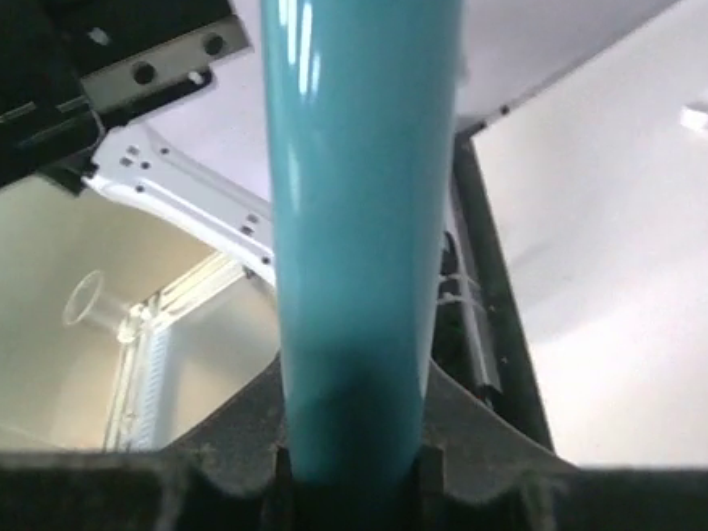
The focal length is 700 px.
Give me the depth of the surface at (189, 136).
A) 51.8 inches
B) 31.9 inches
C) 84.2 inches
B) 31.9 inches
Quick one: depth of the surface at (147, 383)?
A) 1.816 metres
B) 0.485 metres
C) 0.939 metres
C) 0.939 metres
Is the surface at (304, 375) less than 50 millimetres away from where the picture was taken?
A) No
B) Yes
A) No
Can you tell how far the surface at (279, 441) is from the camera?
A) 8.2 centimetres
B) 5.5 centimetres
A) 8.2 centimetres
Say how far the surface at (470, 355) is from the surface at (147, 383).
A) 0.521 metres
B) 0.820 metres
A) 0.521 metres
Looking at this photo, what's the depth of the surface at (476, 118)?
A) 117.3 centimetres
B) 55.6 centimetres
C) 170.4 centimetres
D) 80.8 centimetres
D) 80.8 centimetres
